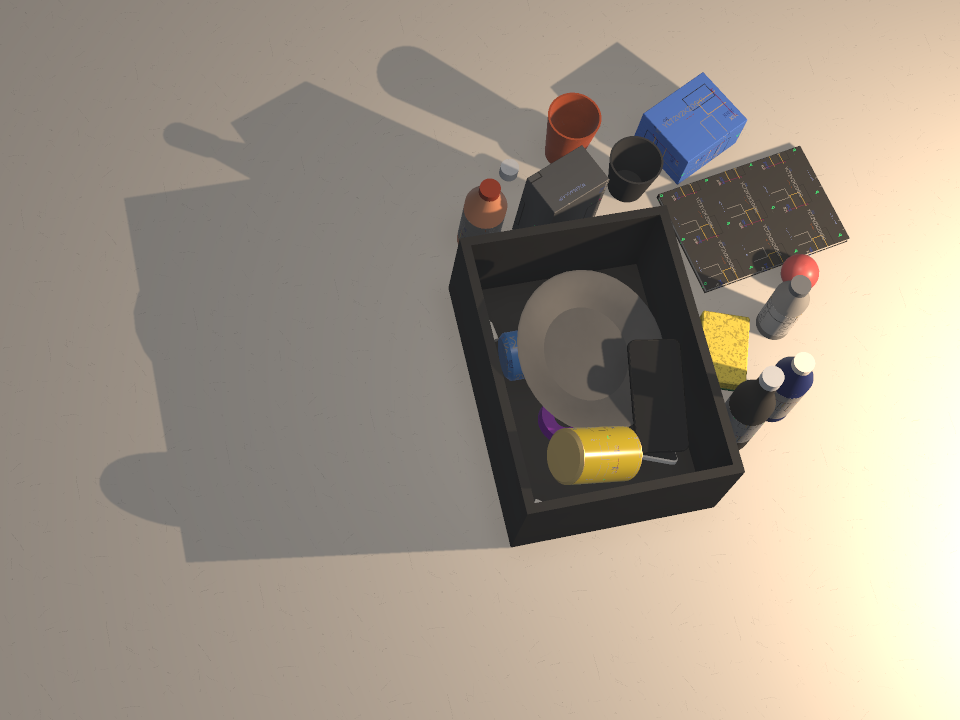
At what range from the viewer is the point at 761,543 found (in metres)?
2.30

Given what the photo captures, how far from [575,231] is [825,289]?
43.9 centimetres

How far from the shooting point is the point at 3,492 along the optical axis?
2.21 metres

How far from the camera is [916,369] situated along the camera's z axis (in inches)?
95.66

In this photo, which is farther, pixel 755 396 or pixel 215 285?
pixel 215 285

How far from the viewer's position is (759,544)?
7.557 ft

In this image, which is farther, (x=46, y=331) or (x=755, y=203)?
(x=755, y=203)

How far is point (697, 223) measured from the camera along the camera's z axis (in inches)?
97.02

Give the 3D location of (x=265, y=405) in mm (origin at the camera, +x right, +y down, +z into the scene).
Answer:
(-303, 64, 2297)

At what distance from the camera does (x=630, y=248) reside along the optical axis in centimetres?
237.6

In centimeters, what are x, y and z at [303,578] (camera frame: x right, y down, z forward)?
(-24.0, 29.7, 221.4)

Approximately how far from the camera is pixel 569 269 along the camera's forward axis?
2398mm

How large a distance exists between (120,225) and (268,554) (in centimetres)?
54.0

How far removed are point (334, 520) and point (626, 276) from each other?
0.57 m

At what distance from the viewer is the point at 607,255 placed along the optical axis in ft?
7.81

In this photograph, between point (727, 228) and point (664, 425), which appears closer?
point (664, 425)

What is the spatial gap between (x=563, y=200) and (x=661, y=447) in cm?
37.2
